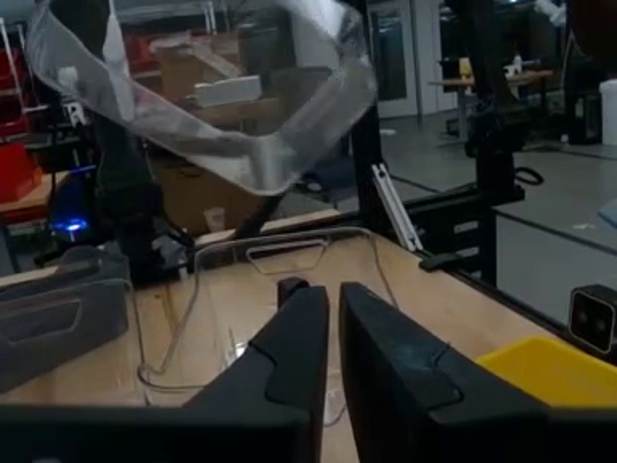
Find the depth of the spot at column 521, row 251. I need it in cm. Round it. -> 265 centimeters
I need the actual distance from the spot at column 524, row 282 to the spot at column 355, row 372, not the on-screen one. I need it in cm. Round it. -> 242 centimeters
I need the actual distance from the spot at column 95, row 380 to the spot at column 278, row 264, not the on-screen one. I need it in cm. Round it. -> 29 centimeters
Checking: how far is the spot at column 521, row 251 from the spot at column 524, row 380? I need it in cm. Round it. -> 246 centimeters
